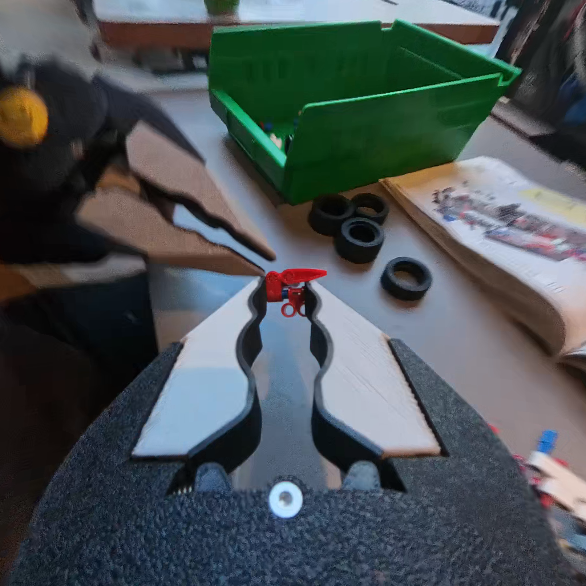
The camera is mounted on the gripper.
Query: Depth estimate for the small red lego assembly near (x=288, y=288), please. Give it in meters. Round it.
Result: 0.15
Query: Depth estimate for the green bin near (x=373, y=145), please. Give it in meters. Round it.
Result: 0.32
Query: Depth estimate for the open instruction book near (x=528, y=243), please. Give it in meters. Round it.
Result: 0.29
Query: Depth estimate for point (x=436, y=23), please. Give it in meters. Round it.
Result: 0.60
